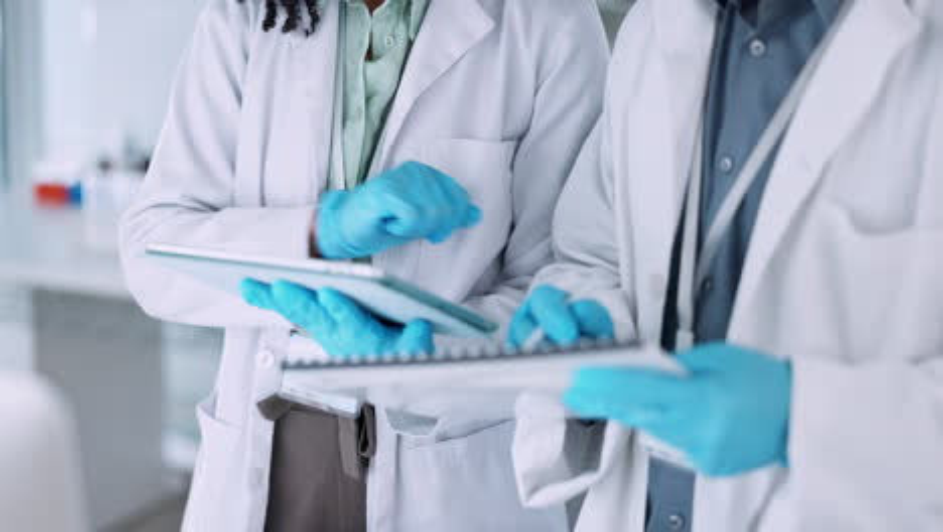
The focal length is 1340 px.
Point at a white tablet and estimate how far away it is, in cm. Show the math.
Position in the image: (325, 277)
Opposite edges: (148, 248), (494, 325)
Apparent span = √((494 - 148)² + (325 - 248)²) = 354 px
Real span ≈ 26.6 cm
Distance from the camera = focal length · real span / apparent span = 1340 · 26.6 / 354 = 100.7 cm
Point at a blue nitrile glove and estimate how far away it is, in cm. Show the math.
Position in the image: (700, 406)
Opposite edges: (569, 391), (788, 418)
Apparent span = √((788 - 569)² + (418 - 391)²) = 221 px
Real span ≈ 14.7 cm
Distance from the camera = focal length · real span / apparent span = 1340 · 14.7 / 221 = 89.1 cm
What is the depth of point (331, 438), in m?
1.228
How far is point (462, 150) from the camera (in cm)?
121.5
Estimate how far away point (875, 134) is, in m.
0.992
